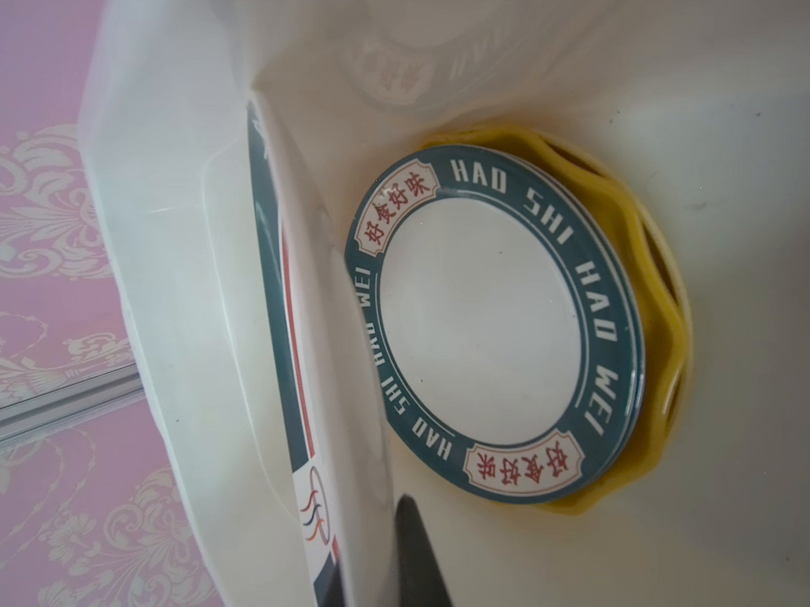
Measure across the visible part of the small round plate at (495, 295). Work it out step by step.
Physical size ≈ 16.4 cm
Opposite edges: (454, 145), (548, 500)
Size in pixels = √((548 − 454)² + (500 − 145)²) = 367 px
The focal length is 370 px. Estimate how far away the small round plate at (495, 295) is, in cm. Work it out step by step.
Distance from the camera = focal length × physical size / size in pixels = 370 × 16.4 / 367 = 16.5 cm
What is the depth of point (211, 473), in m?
0.235
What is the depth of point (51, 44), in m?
0.187
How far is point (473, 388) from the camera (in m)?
0.206
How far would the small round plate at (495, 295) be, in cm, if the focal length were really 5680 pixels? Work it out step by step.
Distance from the camera = focal length × physical size / size in pixels = 5680 × 16.4 / 367 = 253.8 cm
